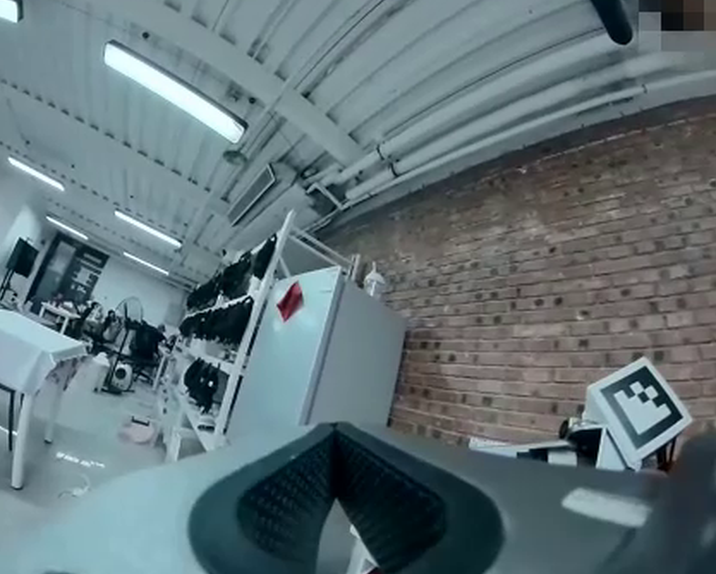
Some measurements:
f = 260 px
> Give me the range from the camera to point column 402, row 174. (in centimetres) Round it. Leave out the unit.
170
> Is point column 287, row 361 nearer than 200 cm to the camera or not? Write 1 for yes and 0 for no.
1
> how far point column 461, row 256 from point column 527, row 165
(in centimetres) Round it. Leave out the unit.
66
